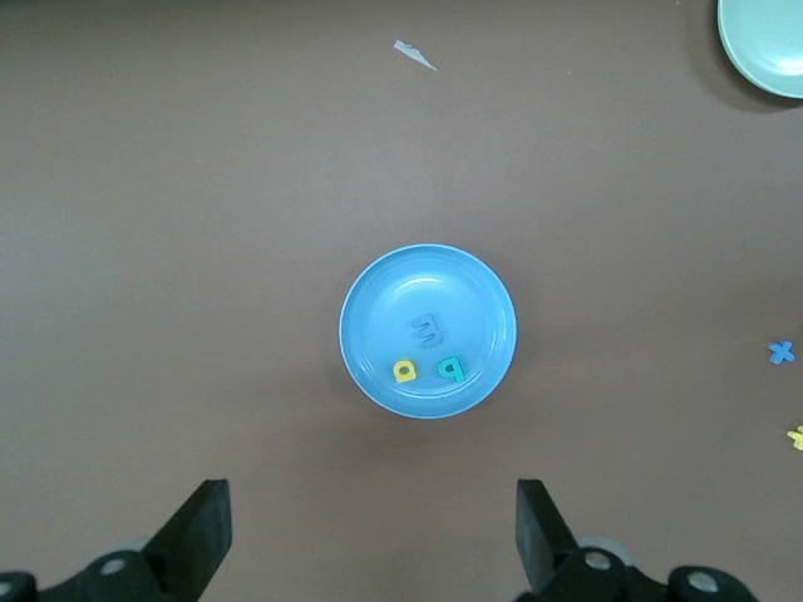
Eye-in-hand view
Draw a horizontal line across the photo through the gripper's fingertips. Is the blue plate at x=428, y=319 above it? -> Yes.
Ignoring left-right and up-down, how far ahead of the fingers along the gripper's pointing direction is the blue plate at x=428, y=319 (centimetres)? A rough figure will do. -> Estimated 40 centimetres.
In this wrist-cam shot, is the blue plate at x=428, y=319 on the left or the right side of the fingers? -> Easy: right.
